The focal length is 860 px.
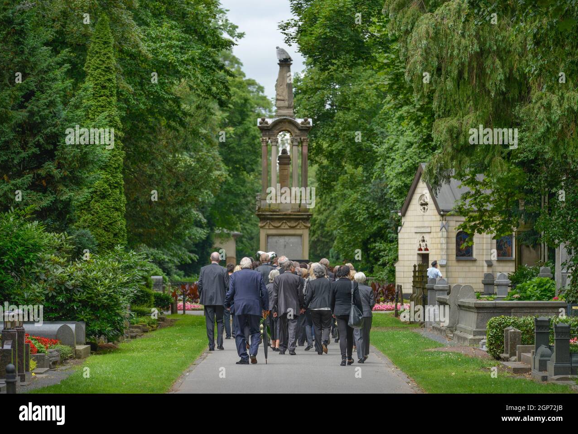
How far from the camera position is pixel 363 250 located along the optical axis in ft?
175

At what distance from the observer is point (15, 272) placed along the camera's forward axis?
1764 centimetres

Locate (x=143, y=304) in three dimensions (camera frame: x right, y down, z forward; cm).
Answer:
(-506, 304, 3003)

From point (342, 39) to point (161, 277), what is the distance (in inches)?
552

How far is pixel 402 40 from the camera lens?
22.6m

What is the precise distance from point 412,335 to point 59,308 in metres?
9.38

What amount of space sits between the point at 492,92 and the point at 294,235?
12299mm

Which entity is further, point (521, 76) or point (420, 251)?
point (420, 251)

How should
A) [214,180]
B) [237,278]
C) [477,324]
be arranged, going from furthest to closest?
1. [214,180]
2. [477,324]
3. [237,278]

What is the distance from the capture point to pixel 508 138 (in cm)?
2183

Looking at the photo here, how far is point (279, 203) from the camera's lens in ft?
105

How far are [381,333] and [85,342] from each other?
9140mm

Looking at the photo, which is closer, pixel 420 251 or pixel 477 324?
pixel 477 324

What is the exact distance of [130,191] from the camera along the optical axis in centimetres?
3157

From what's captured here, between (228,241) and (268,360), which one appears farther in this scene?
(228,241)

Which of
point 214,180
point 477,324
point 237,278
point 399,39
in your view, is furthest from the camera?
point 214,180

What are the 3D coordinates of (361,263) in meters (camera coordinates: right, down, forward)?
(4.55, 2.89, 54.05)

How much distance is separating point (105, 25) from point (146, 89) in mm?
3775

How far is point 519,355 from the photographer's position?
1540 cm

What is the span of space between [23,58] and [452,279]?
89.1 feet

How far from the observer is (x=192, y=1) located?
100 ft

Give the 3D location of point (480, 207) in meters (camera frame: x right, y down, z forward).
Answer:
(5.81, -0.27, 26.22)
